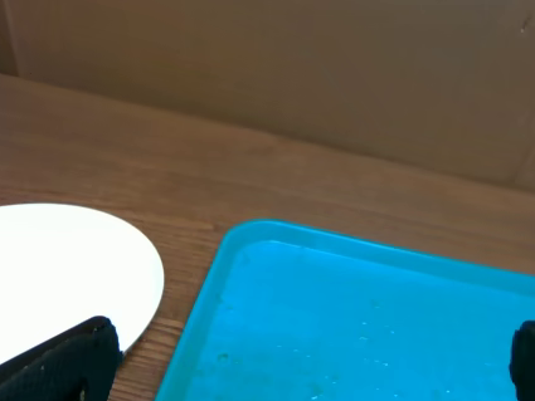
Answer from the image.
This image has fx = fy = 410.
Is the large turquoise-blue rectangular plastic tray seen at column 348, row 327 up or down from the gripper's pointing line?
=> Down
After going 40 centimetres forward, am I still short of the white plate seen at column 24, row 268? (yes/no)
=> No
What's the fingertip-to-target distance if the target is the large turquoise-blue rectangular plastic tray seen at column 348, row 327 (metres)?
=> Around 0.235 metres
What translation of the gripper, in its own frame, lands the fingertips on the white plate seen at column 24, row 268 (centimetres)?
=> 21.3 centimetres left; 10.7 centimetres down; 17.1 centimetres forward
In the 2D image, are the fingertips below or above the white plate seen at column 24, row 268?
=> Below
